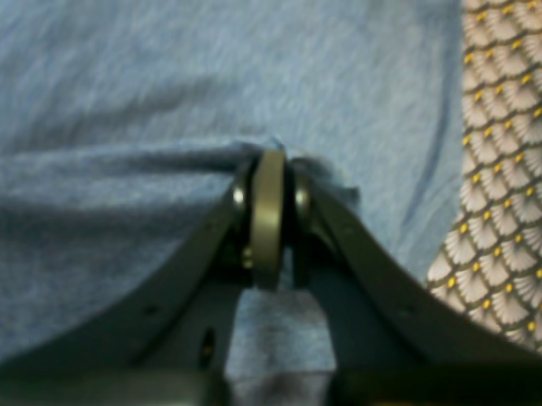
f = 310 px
Give the depth of the T-shirt located at [90, 113] relative to the camera. Answer in centimeters.

13.0cm

Range to the surface at [58, 301] in centimeters?

11.7cm

Given the surface at [100, 263] and the surface at [306, 88], return the one closer to the camera.

The surface at [100, 263]

Need to know the nearer one: the surface at [416, 193] or the surface at [178, 89].

The surface at [178, 89]

I'm wondering how far the surface at [58, 301] is from the T-shirt located at [90, 113]. Answer in centimeters.

7.5cm

